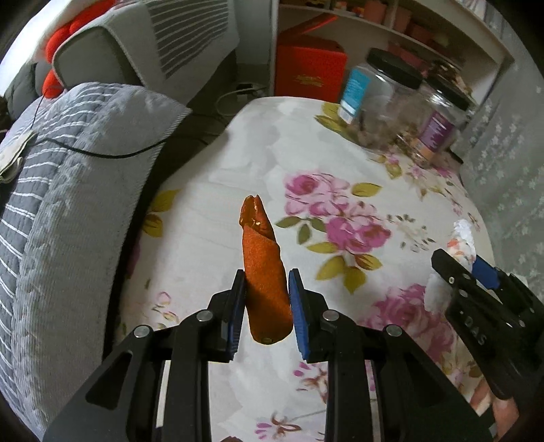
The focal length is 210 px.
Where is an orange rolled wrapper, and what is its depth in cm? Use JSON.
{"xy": [264, 265], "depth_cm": 11.0}
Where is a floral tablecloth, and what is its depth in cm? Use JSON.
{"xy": [245, 150], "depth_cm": 30.2}
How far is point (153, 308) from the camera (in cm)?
19.3
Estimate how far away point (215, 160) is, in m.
0.30
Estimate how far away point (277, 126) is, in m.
0.32
